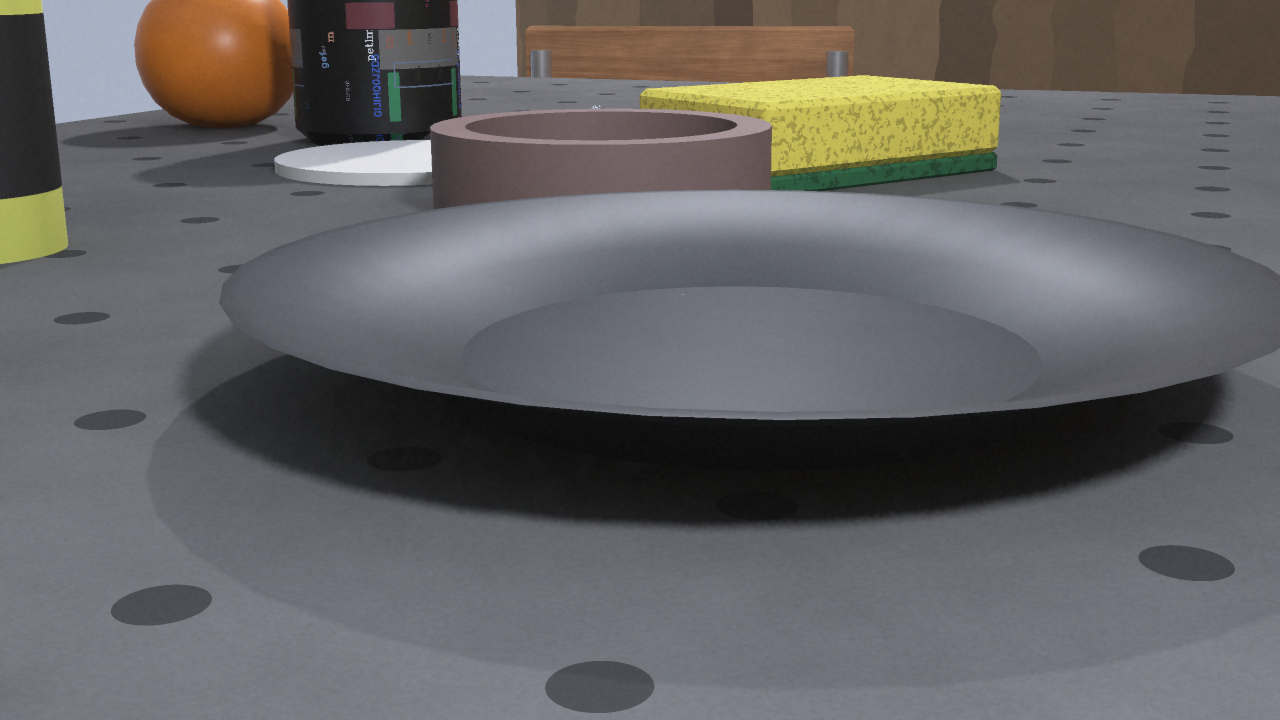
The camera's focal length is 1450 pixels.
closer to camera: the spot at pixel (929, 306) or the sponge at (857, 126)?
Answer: The spot at pixel (929, 306)
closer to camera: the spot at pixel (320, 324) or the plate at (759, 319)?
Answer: The spot at pixel (320, 324)
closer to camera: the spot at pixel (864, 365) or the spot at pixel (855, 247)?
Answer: The spot at pixel (864, 365)
